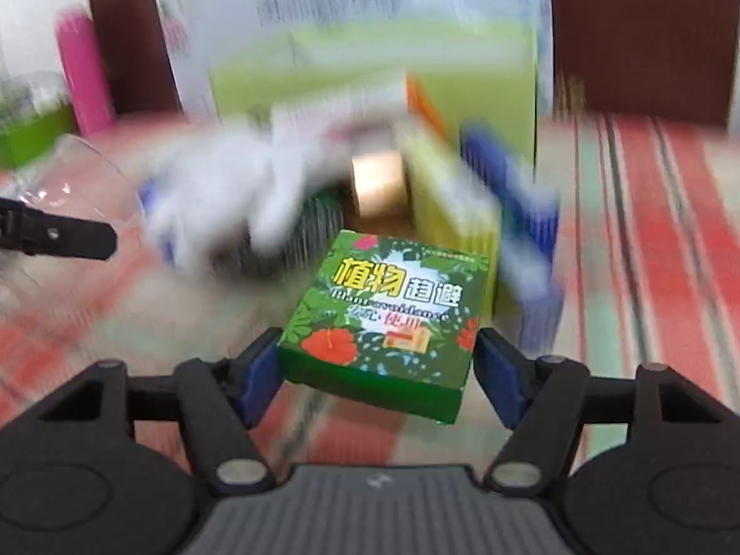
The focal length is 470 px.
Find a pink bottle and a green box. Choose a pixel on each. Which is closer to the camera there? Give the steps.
Pink bottle: pixel (74, 26), depth ≈ 52.2 cm
Green box: pixel (382, 328), depth ≈ 12.5 cm
Comparison: 12.5 < 52.2
Answer: green box
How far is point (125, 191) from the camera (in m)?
0.408
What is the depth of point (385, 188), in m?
0.269
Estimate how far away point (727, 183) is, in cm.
30.5
